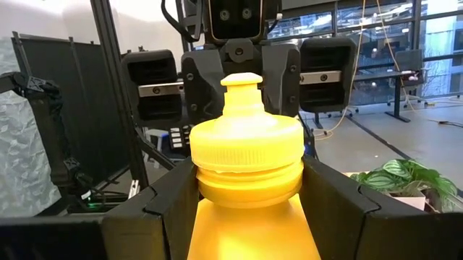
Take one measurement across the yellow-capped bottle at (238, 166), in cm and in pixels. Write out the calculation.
True span ≈ 3.9 cm
Opposite edges: (197, 166), (302, 166)
Span in pixels = 302 - 197 = 105 px
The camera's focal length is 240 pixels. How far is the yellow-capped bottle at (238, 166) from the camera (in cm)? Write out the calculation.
Distance from the camera = focal length * true span / span in pixels = 240 * 3.9 / 105 = 8.9 cm
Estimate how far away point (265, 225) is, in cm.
8.3
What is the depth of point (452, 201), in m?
0.477
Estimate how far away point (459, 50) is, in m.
3.885
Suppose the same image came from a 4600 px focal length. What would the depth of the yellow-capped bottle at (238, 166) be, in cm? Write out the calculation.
Distance from the camera = focal length * true span / span in pixels = 4600 * 3.9 / 105 = 170.9 cm
